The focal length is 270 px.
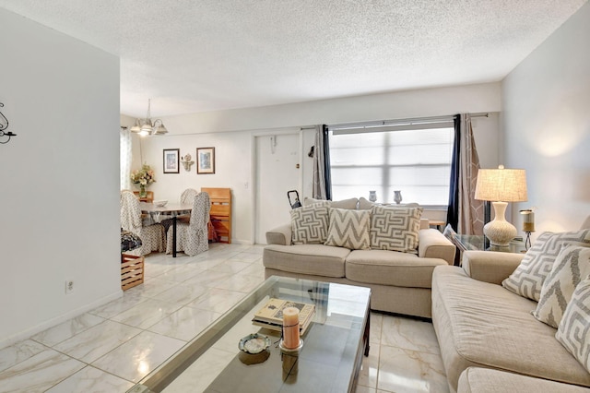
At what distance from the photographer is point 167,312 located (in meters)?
2.37

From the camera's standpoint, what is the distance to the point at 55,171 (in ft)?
7.30

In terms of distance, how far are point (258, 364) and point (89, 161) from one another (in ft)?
7.77

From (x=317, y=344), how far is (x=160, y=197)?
5215 millimetres

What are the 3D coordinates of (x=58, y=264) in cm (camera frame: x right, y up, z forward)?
(-194, -56, 225)

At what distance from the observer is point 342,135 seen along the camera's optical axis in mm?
4316

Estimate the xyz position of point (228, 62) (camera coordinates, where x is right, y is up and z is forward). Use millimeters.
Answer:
(-714, 1432, 2922)

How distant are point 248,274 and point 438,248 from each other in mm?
2122

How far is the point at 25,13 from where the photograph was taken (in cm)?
203

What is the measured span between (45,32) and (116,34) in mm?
489

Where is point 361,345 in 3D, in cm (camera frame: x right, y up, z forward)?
(35, -77, 141)

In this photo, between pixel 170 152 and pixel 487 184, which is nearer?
pixel 487 184

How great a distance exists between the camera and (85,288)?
2430 mm

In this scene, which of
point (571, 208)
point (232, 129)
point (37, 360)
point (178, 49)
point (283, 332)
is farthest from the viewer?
point (232, 129)

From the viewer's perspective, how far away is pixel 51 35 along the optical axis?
2.21m

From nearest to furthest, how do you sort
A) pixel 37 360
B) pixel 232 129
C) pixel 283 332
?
pixel 283 332 → pixel 37 360 → pixel 232 129

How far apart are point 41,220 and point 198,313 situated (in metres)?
1.43

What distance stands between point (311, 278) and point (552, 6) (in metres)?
2.81

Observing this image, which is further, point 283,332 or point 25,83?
point 25,83

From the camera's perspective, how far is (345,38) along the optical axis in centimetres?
241

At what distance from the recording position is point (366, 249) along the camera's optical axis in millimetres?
2703

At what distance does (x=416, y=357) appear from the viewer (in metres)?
1.77

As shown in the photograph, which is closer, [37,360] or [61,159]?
[37,360]
